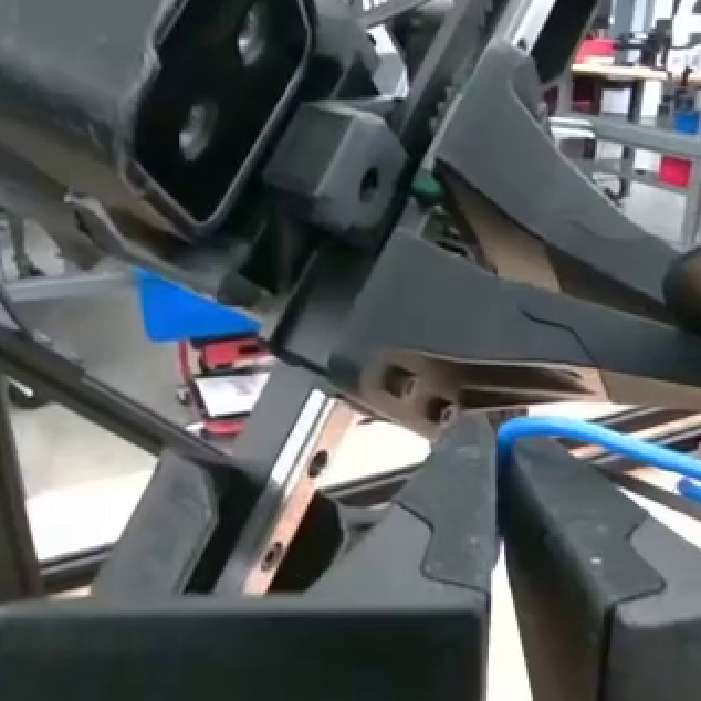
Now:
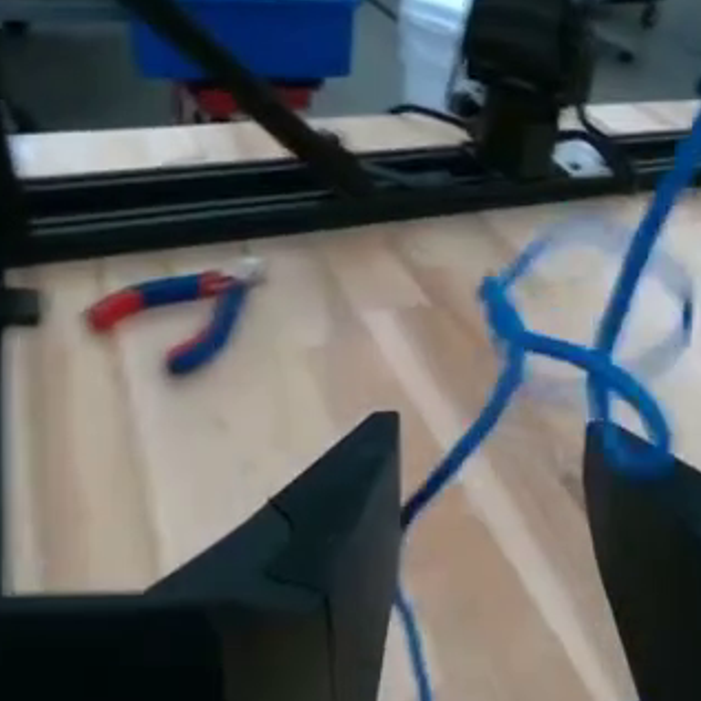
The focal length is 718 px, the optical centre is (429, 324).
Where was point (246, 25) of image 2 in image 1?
hidden
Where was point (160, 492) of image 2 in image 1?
out of view
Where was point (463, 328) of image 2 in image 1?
hidden
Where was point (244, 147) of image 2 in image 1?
hidden
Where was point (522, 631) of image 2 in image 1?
out of view
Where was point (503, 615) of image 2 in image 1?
out of view
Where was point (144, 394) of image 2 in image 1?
out of view
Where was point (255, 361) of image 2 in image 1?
out of view
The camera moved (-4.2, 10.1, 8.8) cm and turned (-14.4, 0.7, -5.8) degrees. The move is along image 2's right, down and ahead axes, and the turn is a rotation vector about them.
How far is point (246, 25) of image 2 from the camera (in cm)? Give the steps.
Same point in image 1: hidden, so can't triangulate
Depth ≈ 167.7 cm
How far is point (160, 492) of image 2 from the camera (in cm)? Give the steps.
Same point in image 1: out of view, so can't triangulate
Depth ≈ 30.2 cm
